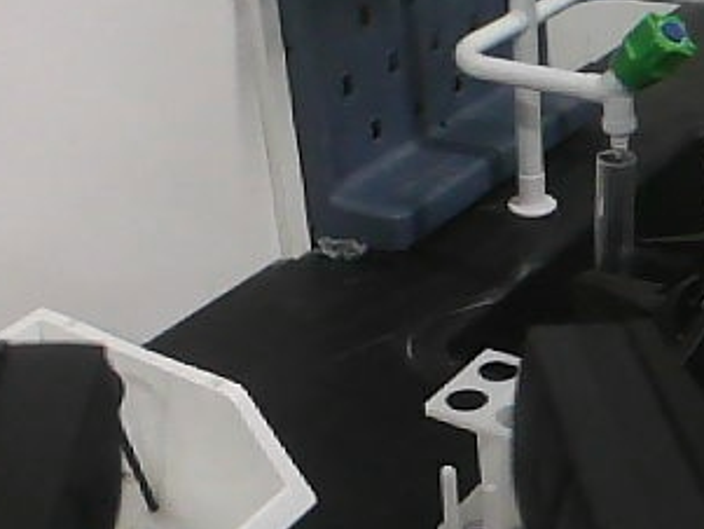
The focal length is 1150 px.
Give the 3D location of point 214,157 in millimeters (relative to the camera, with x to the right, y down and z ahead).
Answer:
(-115, -89, 959)

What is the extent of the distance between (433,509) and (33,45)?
1.354 feet

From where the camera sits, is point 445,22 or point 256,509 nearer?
point 256,509

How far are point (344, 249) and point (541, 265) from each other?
0.173 meters

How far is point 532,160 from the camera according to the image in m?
1.061

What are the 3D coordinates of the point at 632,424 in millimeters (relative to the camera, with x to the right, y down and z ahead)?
(25, 14, 107)

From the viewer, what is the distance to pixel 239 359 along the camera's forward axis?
2.986ft

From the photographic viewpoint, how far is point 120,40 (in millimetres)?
853

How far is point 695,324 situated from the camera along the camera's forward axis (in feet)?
2.077

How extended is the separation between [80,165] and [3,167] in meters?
0.067

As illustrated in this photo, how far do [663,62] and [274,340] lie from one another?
0.370 meters

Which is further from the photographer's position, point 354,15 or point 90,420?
point 354,15

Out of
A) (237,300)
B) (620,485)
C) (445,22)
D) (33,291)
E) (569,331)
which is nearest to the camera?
(620,485)

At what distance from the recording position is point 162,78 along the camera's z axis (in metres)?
0.894

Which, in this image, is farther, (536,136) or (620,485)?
(536,136)

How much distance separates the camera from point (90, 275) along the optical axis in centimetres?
88.6

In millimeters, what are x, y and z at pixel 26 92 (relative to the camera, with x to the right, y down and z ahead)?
(-229, -121, 800)

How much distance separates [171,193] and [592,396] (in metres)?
0.841

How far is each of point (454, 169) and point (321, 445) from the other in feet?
1.164

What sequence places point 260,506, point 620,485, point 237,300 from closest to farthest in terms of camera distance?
point 620,485 < point 260,506 < point 237,300

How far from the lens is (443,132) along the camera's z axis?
1144mm

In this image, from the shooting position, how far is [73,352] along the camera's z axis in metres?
0.119

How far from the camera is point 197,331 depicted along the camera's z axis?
0.956m
